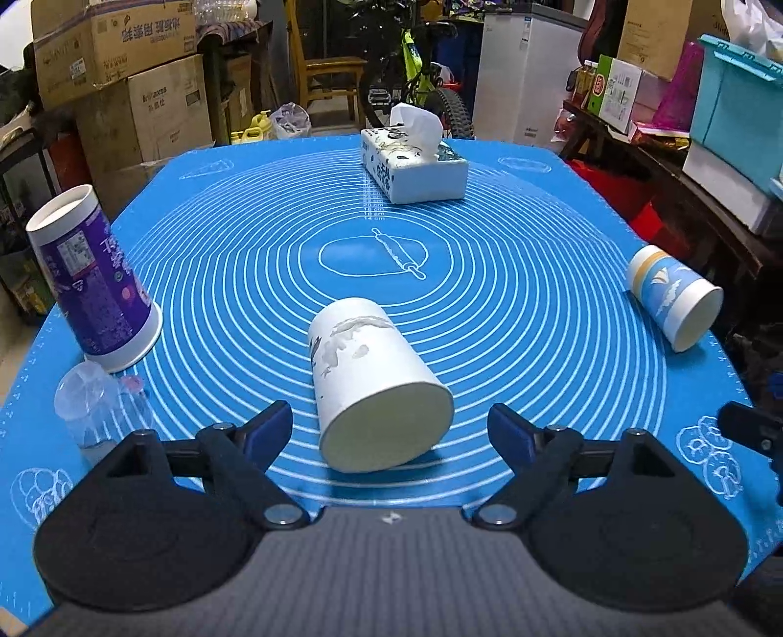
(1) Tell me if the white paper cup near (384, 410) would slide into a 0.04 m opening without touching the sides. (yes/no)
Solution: No
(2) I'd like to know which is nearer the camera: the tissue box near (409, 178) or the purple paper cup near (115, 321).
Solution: The purple paper cup is closest.
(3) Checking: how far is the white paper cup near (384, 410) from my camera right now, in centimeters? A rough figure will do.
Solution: Depth: 15 cm.
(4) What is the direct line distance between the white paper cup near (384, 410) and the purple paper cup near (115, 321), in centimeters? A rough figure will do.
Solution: It comes to 19 cm.
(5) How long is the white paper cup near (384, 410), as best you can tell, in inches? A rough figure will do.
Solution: I make the white paper cup near (384, 410) about 3 in.
